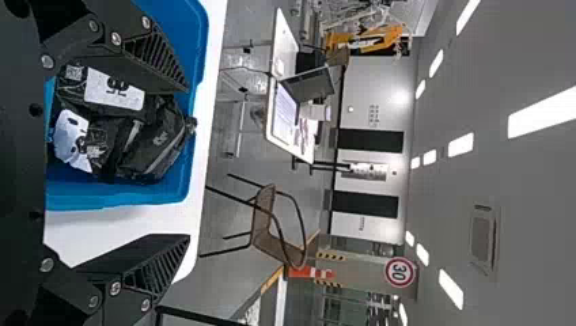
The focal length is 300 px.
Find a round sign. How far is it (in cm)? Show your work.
Position in the image: (398, 269)
Edge pixels: (400, 257), (400, 287)
Size in the image = 287 - 257 = 30 px
True size ≈ 46.4 cm
Distance from the camera = focal length * true size / size in the image = 300 * 46.4 / 30 = 464.0 cm
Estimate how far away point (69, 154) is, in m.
0.318
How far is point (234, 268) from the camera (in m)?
2.812
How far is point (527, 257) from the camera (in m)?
2.852
